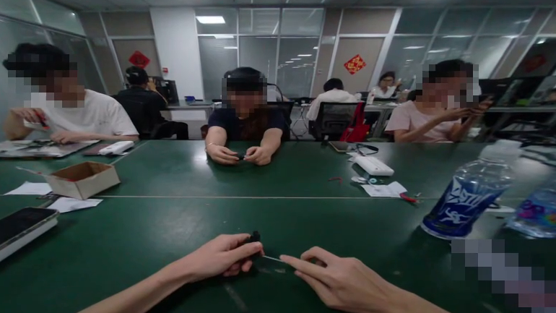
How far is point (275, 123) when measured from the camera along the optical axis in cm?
113.7

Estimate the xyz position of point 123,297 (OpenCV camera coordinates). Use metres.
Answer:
(-0.166, 0.201, 0.193)

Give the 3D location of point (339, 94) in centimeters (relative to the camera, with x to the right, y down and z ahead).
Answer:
(55.6, -75.0, 237.4)

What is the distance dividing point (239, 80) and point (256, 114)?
0.656 ft

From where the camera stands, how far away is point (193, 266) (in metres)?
0.250

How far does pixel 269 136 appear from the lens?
3.193 ft

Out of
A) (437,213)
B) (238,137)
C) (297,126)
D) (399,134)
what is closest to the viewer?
(437,213)

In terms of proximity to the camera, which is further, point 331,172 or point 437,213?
point 331,172

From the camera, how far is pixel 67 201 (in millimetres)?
455

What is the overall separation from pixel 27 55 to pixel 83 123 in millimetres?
386

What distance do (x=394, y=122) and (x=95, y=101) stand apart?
1.657m

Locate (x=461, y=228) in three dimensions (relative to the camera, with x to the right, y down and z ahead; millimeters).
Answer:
(328, 177, 433)

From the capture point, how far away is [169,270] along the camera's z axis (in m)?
0.238

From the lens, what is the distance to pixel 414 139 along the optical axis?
4.857ft

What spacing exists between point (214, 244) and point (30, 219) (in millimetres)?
374

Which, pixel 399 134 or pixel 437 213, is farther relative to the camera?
pixel 399 134

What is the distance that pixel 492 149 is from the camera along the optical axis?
1.282 feet

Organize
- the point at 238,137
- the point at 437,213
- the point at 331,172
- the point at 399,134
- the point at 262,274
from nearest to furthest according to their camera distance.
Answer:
the point at 262,274
the point at 437,213
the point at 331,172
the point at 238,137
the point at 399,134

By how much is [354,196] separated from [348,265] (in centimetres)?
35.5

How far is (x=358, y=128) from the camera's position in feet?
7.674

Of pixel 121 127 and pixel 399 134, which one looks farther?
pixel 399 134

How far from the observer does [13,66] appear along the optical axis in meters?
0.843

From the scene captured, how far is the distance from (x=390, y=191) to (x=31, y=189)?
97.3cm
